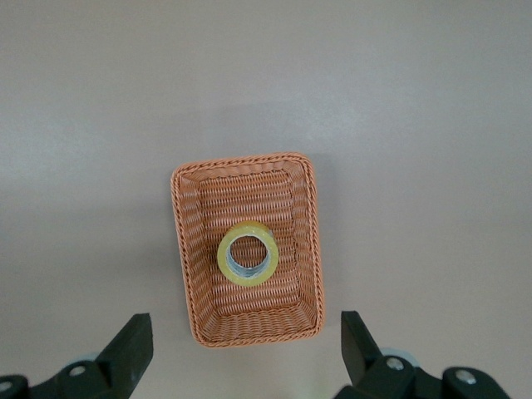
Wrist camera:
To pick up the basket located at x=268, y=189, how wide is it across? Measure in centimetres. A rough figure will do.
24
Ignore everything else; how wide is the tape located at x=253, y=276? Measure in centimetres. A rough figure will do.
11
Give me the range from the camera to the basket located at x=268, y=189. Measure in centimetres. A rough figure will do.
60
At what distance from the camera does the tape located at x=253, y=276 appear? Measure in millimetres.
577
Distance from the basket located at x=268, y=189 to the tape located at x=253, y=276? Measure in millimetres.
162
